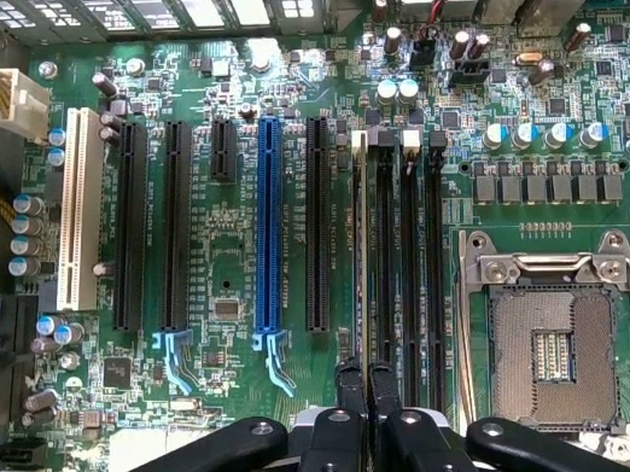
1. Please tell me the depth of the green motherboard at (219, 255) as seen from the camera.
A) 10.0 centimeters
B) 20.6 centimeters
B
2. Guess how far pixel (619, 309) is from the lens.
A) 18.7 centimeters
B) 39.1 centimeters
A
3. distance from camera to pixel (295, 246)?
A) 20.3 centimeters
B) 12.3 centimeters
A
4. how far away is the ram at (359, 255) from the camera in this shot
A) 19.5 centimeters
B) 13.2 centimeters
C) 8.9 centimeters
A
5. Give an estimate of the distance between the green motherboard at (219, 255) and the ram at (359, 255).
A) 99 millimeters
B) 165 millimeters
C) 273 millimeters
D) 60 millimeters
D
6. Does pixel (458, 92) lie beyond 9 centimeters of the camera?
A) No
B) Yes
B
